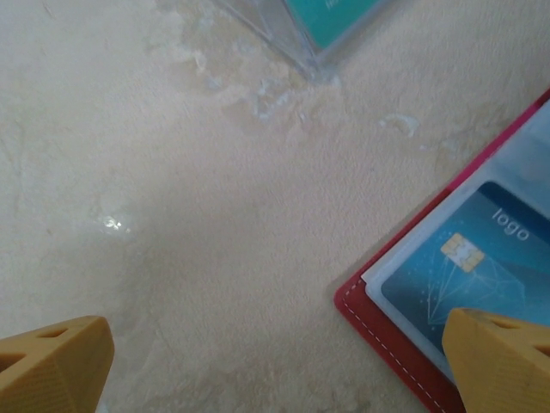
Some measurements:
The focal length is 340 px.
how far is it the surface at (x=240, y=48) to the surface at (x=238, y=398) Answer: 15.4 cm
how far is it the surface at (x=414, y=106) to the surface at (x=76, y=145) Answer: 16.8 cm
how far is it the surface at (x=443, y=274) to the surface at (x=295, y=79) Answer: 10.1 cm
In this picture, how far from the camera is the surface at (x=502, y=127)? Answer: 12.2 cm
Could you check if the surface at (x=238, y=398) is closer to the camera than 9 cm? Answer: No
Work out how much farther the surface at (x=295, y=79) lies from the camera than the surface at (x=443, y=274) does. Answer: 4.4 cm
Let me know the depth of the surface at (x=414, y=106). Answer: 13.4 cm
